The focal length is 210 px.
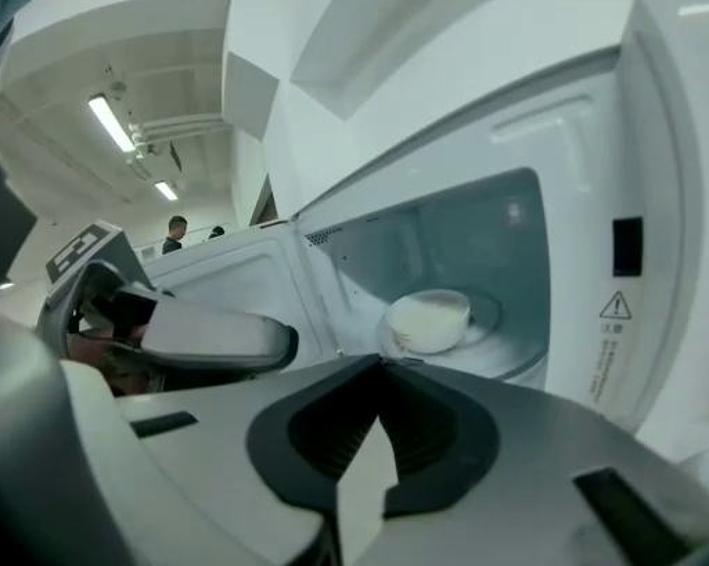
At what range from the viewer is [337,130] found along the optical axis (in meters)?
0.53

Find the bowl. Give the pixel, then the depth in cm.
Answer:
(429, 318), 22.2 cm

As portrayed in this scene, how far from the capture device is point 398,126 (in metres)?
0.39

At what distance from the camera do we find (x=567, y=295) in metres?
0.06

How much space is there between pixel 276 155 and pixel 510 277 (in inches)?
30.00

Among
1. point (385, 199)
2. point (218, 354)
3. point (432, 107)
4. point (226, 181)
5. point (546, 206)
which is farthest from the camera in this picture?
point (226, 181)

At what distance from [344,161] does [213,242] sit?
45.6cm

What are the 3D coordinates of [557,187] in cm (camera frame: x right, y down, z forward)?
(7.4, -3.3, 5.1)

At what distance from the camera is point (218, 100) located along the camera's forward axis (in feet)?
5.48

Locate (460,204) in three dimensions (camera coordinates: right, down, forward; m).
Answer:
(0.188, -0.138, 0.326)

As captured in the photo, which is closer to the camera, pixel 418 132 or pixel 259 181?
pixel 418 132

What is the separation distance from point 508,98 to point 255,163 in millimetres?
1576

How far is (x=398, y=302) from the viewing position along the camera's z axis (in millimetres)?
273

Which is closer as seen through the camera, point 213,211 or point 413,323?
point 413,323

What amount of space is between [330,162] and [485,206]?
43.4 centimetres

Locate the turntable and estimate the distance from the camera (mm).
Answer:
(479, 332), 235 mm

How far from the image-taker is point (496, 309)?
0.26m

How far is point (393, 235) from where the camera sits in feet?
1.28

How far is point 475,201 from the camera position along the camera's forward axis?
301 millimetres
